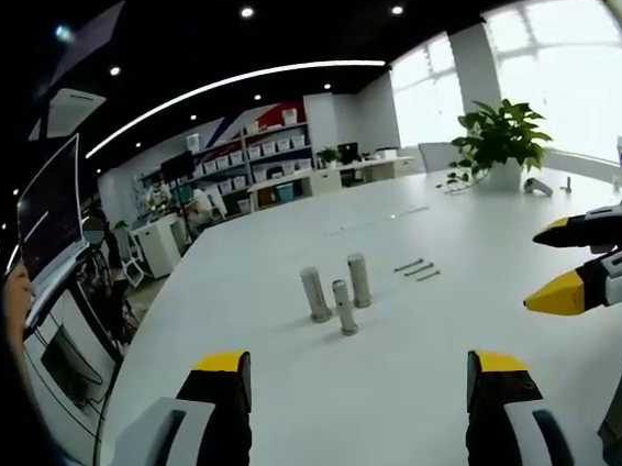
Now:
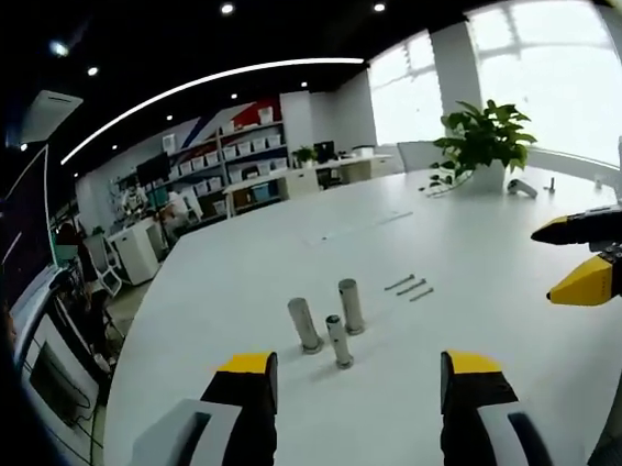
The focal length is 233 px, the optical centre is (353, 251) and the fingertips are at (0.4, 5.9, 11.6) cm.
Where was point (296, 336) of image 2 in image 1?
[307, 308]
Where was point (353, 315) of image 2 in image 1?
[361, 290]
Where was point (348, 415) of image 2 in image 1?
[348, 377]
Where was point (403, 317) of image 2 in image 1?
[409, 294]
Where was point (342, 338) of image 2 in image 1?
[347, 306]
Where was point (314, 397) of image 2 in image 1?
[320, 359]
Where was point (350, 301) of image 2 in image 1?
[357, 276]
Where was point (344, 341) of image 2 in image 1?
[349, 307]
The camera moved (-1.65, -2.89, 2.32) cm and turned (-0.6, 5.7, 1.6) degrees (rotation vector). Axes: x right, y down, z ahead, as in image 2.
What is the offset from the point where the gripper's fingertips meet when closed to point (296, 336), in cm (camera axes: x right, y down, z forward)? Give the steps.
Same point in image 1: (307, 308)
Lens distortion: too large to triangulate
Estimated depth ≈ 26.1 cm
Right of the camera ≈ -6.8 cm
Down from the camera ≈ 10.2 cm
Offset = (right, down, depth) − fingertips = (-6.8, 10.2, 26.1) − (0.4, 5.9, 11.6) = (-7.2, 4.3, 14.5) cm
Between the fingers? no
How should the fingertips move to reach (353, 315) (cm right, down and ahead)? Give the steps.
Same point in image 1: (361, 290)
Lens distortion: too large to triangulate
Estimated depth ≈ 24.6 cm
Right of the camera ≈ 0.0 cm
Down from the camera ≈ 7.0 cm
Offset = (right, down, depth) − fingertips = (0.0, 7.0, 24.6) − (0.4, 5.9, 11.6) = (-0.4, 1.1, 13.0) cm
Between the fingers? no
